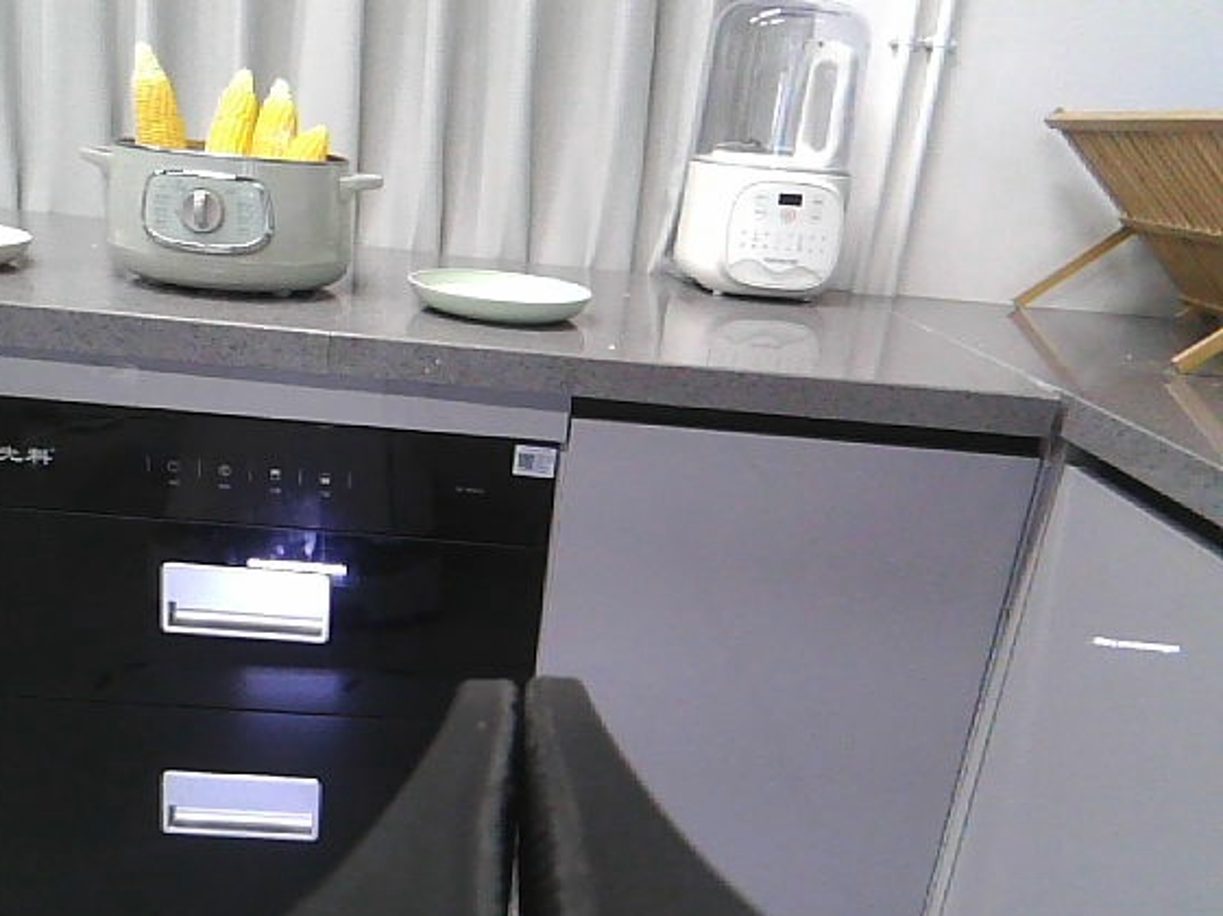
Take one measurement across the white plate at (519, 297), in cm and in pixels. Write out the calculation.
Physical span ≈ 17.2 cm
Opposite edges: (416, 290), (586, 303)
Span in pixels = √((586 - 416)² + (303 - 290)²) = 170 px
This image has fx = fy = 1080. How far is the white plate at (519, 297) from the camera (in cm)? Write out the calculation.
Depth = focal length · physical span / span in pixels = 1080 · 17.2 / 170 = 109.3 cm
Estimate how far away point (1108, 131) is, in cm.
138.4
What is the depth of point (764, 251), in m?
1.386
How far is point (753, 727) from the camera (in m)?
1.138
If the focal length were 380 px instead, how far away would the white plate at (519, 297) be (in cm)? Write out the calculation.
Depth = focal length · physical span / span in pixels = 380 · 17.2 / 170 = 38.4 cm
